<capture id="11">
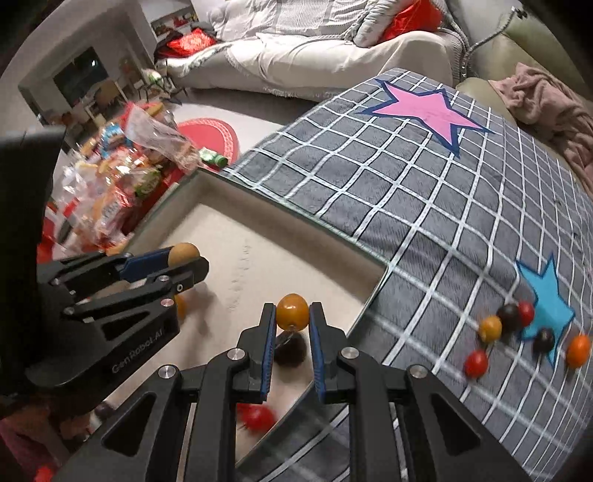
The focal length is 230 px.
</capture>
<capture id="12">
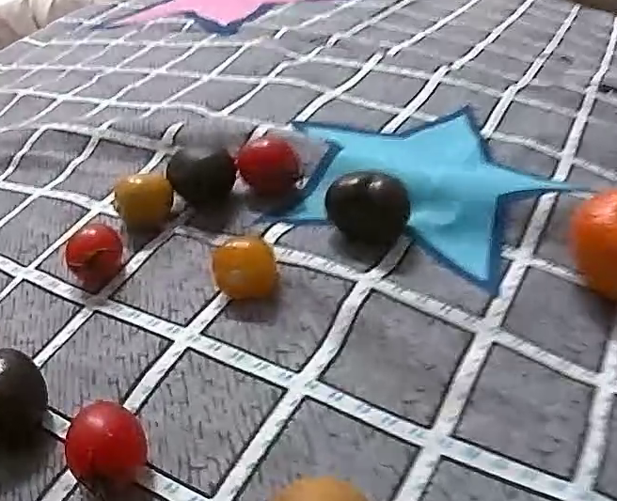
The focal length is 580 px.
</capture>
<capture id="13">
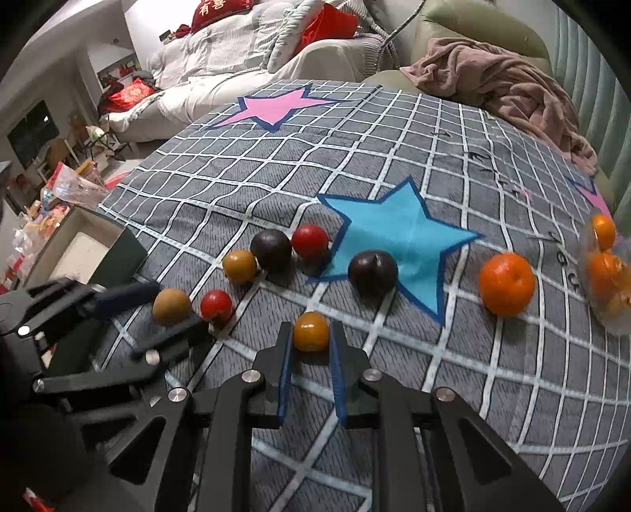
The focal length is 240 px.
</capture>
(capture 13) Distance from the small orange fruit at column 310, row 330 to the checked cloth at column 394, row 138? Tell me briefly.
Estimated: 0.24 metres.

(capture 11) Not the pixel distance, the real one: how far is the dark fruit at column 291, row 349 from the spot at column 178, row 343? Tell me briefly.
My estimate is 0.10 metres.

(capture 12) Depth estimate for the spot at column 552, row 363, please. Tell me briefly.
Estimated at 0.16 metres.

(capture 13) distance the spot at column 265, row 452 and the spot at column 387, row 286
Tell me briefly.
Straight line: 0.11 metres.

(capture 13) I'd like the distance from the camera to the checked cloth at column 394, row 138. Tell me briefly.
Roughly 0.24 metres from the viewpoint.

